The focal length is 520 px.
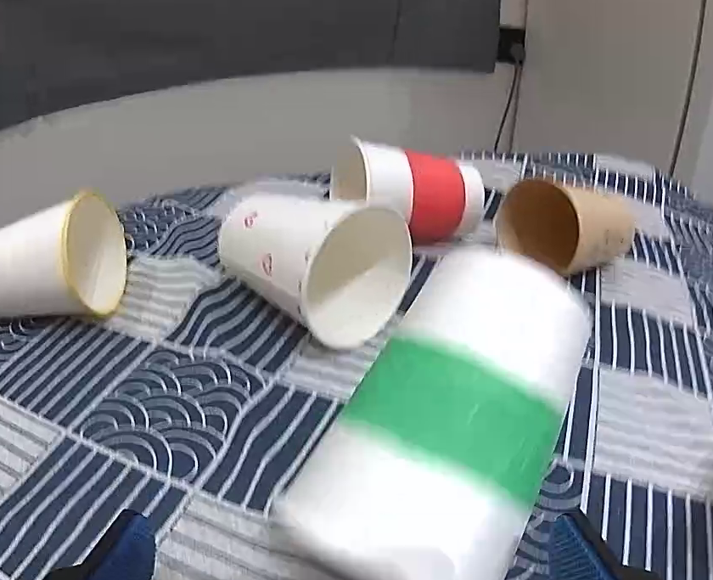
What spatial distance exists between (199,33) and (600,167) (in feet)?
2.313

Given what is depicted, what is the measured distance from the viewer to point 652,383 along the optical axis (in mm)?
251

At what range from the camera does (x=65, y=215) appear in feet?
0.806

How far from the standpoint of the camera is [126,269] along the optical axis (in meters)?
0.329

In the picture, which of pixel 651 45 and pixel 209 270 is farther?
pixel 651 45

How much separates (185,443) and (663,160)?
0.879m

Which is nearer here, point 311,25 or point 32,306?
point 32,306

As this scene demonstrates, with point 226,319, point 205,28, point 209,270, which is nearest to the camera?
point 226,319

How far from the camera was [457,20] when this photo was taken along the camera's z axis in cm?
98.6

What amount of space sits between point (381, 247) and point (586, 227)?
5.00 inches

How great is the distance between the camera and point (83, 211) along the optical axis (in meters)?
0.265

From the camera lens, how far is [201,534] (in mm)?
171

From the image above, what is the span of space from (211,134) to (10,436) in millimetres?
843

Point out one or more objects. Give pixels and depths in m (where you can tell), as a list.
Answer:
- yellow-rimmed white cup [49,257]: 0.240 m
- green band [449,428]

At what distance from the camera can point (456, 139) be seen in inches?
44.81

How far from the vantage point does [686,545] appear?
166mm

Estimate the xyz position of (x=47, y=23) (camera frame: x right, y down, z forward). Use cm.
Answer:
(-52.9, -49.6, 71.8)

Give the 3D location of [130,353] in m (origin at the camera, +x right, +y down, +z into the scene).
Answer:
(-0.120, 0.031, 0.257)
